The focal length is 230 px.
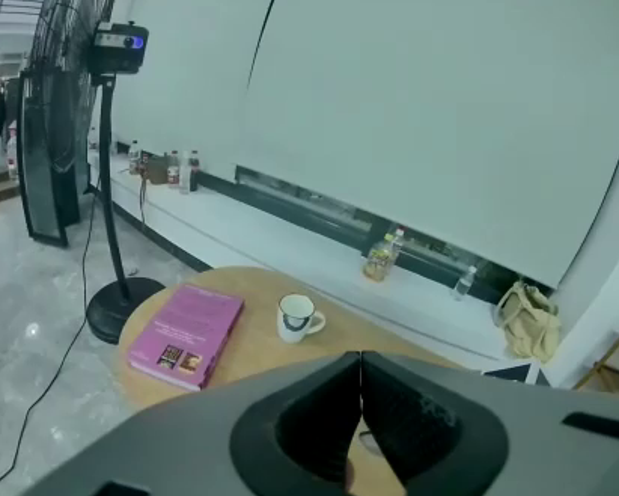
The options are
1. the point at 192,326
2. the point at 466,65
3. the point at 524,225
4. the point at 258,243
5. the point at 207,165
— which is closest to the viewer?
the point at 192,326

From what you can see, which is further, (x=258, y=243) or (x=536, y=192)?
(x=258, y=243)

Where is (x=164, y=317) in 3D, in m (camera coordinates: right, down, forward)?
(-0.317, 0.147, 0.464)

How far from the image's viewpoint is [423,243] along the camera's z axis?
106.6 centimetres

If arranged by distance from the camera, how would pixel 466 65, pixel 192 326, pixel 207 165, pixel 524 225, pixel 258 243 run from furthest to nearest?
pixel 207 165
pixel 258 243
pixel 524 225
pixel 466 65
pixel 192 326

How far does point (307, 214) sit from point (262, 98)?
63.0 centimetres

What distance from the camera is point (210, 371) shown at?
15.70 inches

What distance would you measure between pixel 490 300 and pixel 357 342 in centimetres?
89.0

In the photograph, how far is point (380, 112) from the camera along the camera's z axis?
78.0cm

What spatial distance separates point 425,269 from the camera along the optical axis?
3.352 feet

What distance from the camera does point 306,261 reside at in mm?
979

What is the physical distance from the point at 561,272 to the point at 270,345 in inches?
46.90

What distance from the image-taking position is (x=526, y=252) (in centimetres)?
68.2

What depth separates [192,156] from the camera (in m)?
1.265

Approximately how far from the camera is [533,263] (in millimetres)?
676

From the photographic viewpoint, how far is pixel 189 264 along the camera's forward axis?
138.1cm

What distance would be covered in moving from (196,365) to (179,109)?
1498 mm

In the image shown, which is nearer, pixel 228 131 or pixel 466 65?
pixel 466 65

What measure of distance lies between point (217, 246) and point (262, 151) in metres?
0.523

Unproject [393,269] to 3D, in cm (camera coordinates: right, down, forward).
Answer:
(40.0, 10.3, 103.2)

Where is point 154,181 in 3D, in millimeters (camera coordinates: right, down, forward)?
(-997, -408, 1343)

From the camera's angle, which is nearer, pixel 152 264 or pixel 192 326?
pixel 192 326

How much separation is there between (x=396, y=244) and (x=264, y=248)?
0.583m
